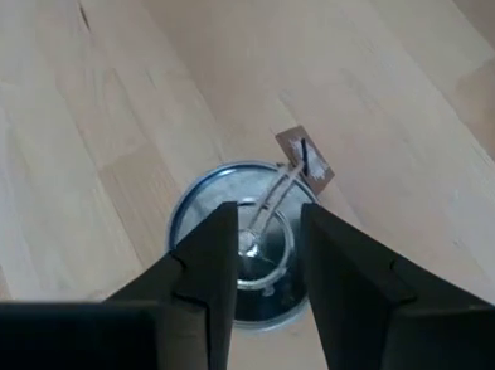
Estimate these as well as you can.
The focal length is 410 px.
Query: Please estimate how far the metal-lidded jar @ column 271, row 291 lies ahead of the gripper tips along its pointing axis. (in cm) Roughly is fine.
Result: 5 cm
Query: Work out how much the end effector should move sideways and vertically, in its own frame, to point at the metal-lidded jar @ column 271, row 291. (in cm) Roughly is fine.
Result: right by 1 cm, down by 6 cm
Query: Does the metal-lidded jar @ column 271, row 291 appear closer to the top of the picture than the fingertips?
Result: no
